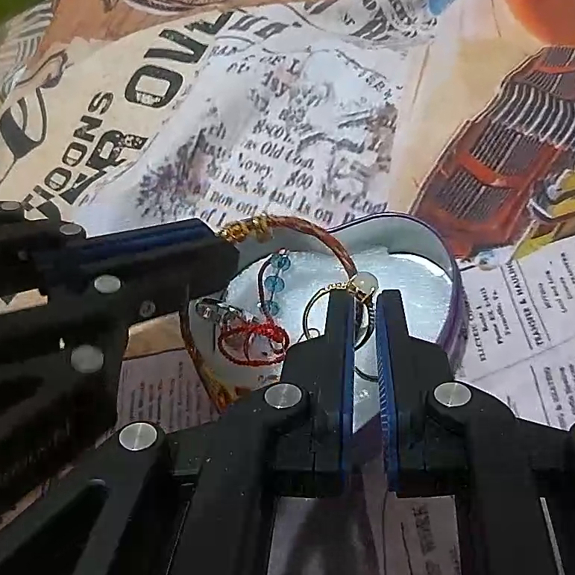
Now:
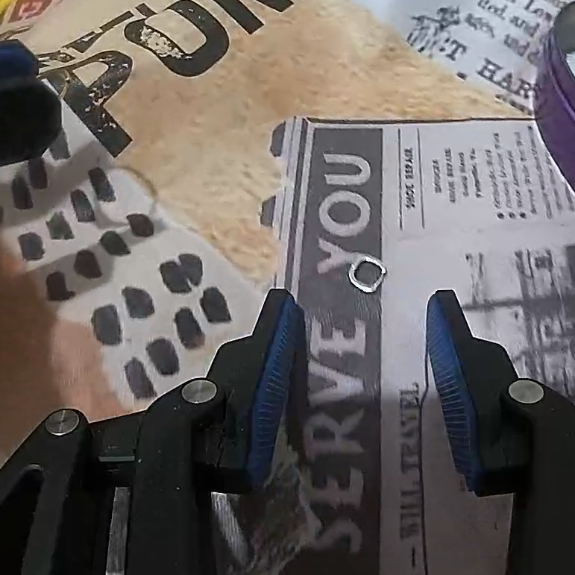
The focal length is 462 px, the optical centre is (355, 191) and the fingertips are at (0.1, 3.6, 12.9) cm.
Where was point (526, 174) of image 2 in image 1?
[198, 400]
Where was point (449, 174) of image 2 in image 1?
[140, 404]
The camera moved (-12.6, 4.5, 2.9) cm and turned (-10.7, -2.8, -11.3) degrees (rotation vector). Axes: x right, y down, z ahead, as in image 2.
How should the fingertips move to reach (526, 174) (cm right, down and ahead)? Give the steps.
In image 1: (198, 400)
Lens distortion: too large to triangulate
Depth by eye ≈ 15.1 cm
Right of the camera ≈ 5.9 cm
Down from the camera ≈ -0.6 cm
Offset = (right, down, depth) - fingertips = (5.9, -0.6, 15.1) - (0.1, 3.6, 12.9) = (5.8, -4.2, 2.2) cm
Between the fingers? no
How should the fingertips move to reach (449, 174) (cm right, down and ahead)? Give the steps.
In image 1: (140, 404)
Lens distortion: too large to triangulate
Depth by eye ≈ 15.2 cm
Right of the camera = (x - centre x) × depth / focal length = (449 - 355) × 15.2 / 462 = 3.1 cm
Down from the camera = (y - centre y) × depth / focal length = (174 - 191) × 15.2 / 462 = -0.6 cm
Offset = (right, down, depth) - fingertips = (3.1, -0.6, 15.2) - (0.1, 3.6, 12.9) = (3.0, -4.2, 2.3) cm
Between the fingers? no
